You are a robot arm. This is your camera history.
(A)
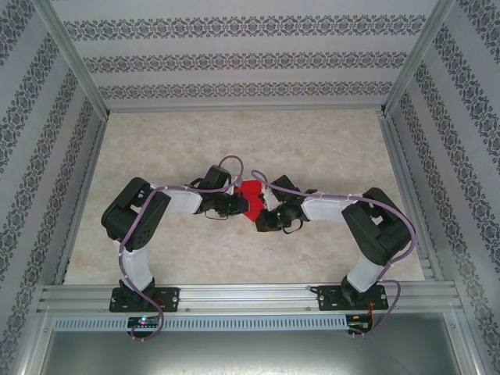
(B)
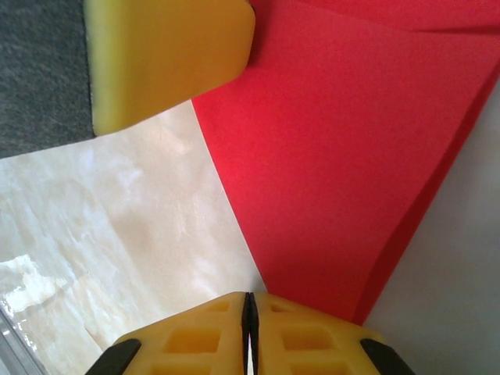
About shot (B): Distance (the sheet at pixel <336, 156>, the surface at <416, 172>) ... 1.7 cm
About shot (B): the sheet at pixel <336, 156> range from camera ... 7.1 cm
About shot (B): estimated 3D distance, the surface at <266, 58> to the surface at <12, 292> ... 26.3 cm
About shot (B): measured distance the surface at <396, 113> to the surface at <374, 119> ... 0.4 cm
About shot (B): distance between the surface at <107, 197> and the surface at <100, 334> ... 8.0 cm
